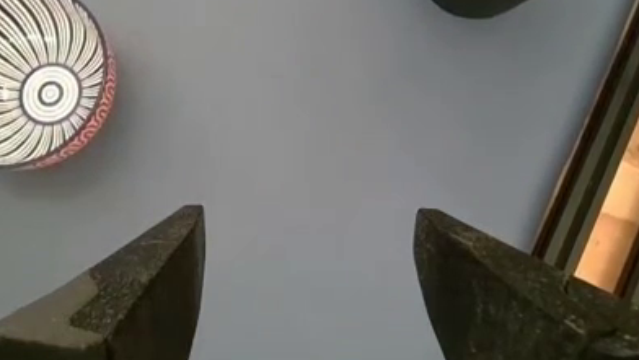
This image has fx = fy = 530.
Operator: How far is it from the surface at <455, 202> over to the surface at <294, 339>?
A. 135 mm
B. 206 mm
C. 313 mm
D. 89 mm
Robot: A. 135 mm
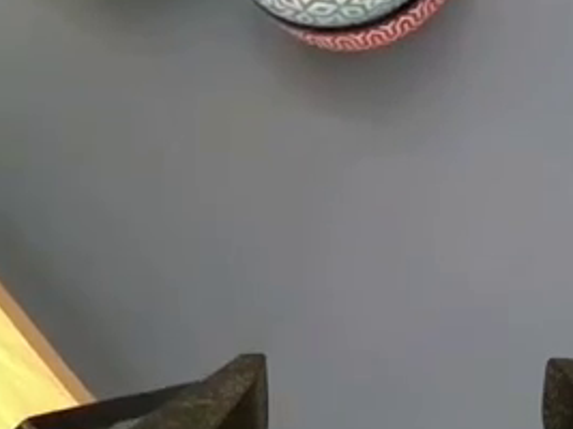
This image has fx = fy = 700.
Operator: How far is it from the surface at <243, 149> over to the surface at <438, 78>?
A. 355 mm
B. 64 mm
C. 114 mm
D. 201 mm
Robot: C. 114 mm
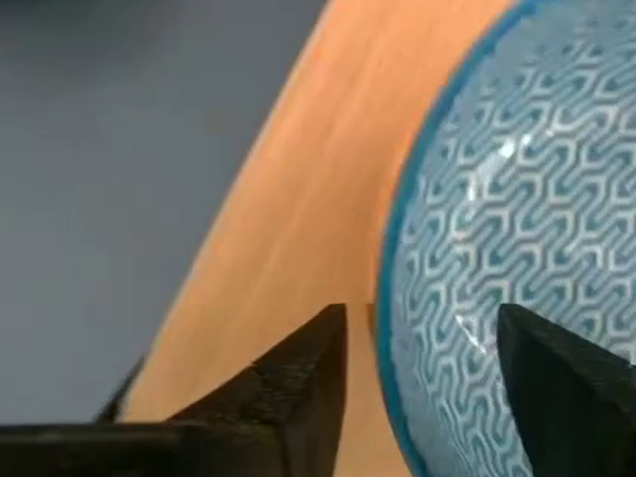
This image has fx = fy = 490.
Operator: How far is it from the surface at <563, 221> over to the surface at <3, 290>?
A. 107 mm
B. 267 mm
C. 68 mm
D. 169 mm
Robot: B. 267 mm
